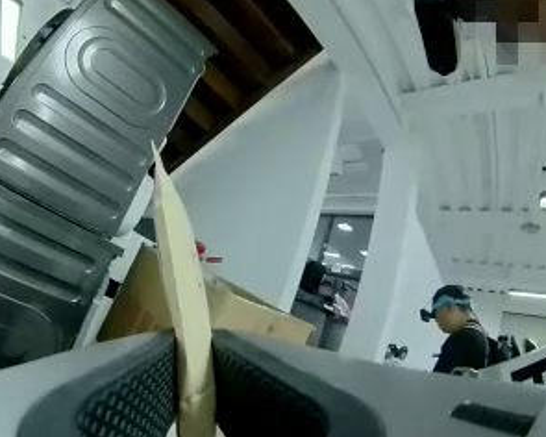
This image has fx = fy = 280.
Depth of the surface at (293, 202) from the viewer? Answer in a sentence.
The distance between the lens and the surface at (293, 202) is 1.55 m.
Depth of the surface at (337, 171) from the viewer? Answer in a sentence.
The distance between the lens and the surface at (337, 171) is 6.55 m.
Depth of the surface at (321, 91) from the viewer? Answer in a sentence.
The distance between the lens and the surface at (321, 91) is 1.83 m.
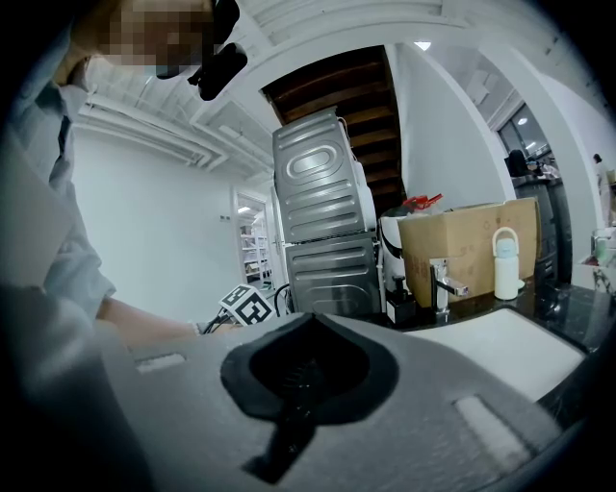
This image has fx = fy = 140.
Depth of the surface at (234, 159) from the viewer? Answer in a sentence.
The distance between the lens and the surface at (234, 159) is 2.12 m.
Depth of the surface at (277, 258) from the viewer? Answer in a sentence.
The distance between the lens and the surface at (277, 258) is 2.47 m.
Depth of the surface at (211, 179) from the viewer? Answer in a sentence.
The distance between the lens and the surface at (211, 179) is 1.94 m.
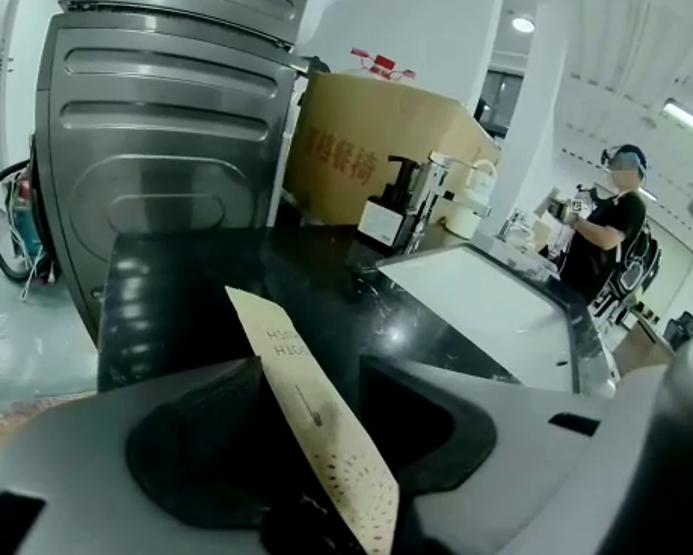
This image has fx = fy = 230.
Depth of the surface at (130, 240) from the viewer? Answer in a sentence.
The distance between the lens and the surface at (130, 240) is 0.18 m.
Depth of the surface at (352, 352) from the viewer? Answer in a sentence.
The distance between the lens and the surface at (352, 352) is 0.18 m.
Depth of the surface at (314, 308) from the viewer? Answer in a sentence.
The distance between the lens and the surface at (314, 308) is 0.21 m.
